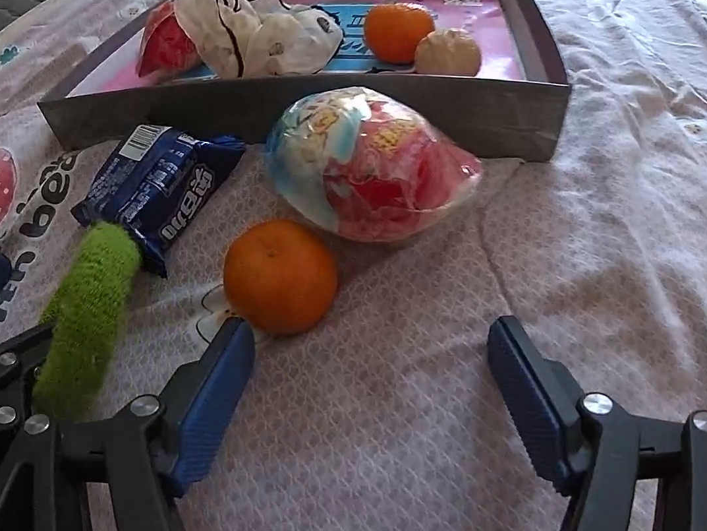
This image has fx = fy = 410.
To pick up the colourful bagged ball, how wide is it across?
A: 5.3 inches
B: 2.4 inches
Answer:
B
Work out how far the grey shallow box is from the camera's viewpoint.
A: 3.5 inches
B: 1.8 inches
C: 6.7 inches
D: 1.0 inches
Answer:
C
which one closer to camera, the colourful bagged ball or the blue snack pack?
A: the blue snack pack
B: the colourful bagged ball
Answer:
B
